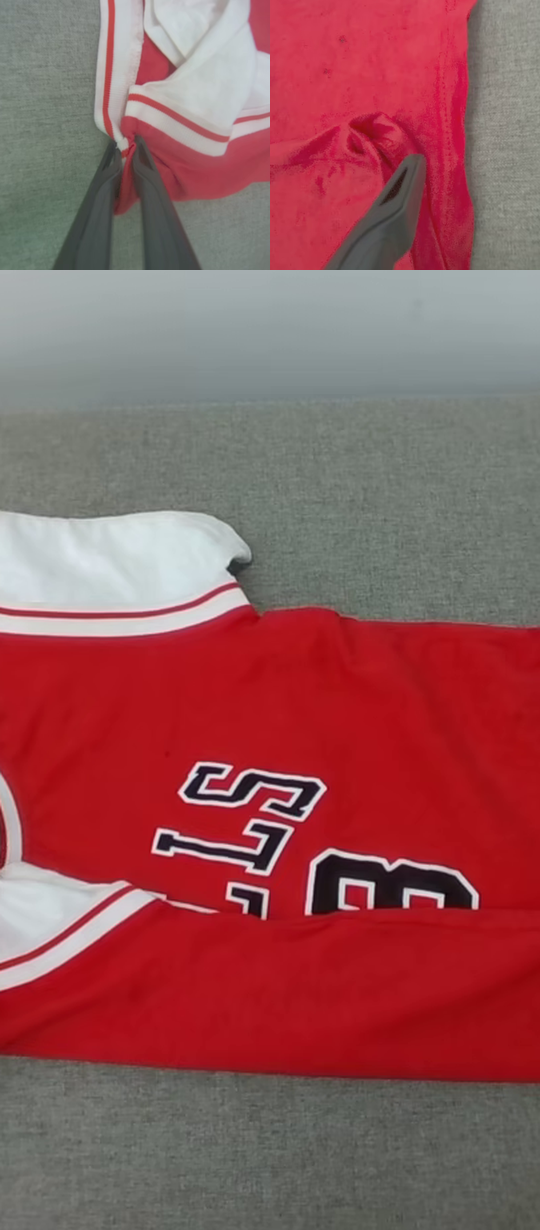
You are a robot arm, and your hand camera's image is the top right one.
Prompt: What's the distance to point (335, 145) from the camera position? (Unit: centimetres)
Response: 15.2

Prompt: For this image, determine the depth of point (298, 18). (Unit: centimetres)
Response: 20.3

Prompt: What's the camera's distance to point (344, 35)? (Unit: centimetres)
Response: 18.2

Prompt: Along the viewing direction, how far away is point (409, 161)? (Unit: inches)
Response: 4.0

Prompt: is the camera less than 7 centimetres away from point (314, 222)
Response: no

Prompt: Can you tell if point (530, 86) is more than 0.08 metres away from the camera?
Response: yes

